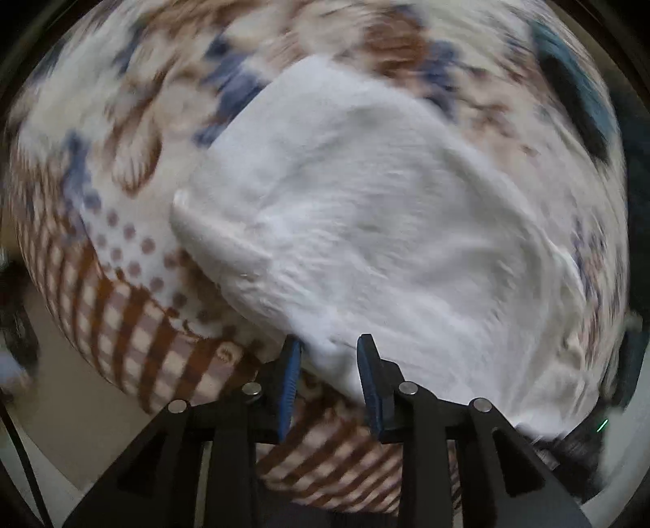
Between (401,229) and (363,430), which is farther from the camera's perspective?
(363,430)

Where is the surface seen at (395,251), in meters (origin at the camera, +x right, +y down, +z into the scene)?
(0.039, -0.013, 0.136)

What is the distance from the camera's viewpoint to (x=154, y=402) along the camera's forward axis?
14.1 centimetres

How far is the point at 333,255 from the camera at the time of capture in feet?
0.402

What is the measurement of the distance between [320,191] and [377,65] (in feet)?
0.461

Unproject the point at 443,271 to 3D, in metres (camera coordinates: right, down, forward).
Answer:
(0.074, -0.002, 0.145)

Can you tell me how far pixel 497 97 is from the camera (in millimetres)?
166

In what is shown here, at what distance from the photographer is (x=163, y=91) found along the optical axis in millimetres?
118

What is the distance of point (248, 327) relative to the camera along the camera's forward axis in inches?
5.77

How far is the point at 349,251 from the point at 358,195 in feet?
0.097

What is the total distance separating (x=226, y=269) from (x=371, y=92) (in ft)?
0.382

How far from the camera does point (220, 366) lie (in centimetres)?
14.6

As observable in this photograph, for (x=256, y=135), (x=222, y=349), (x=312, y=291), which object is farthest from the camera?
(x=222, y=349)

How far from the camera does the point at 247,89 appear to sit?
13.2 centimetres

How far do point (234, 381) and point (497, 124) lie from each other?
0.320 meters

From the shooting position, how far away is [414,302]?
0.468 ft

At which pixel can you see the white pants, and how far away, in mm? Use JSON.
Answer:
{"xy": [386, 228], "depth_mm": 131}
